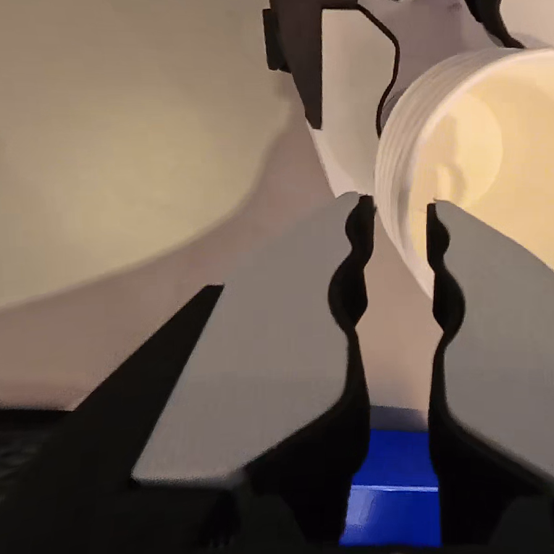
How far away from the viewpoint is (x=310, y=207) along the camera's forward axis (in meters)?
0.437

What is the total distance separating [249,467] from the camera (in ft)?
0.222

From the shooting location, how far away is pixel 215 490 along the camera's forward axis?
67 mm

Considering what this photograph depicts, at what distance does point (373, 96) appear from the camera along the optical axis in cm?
17.1

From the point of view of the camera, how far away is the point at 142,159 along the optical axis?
0.416 meters

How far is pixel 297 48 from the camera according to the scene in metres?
0.159

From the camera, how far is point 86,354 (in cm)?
46.7

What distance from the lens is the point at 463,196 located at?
0.198m

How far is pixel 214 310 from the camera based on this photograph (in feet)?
0.308
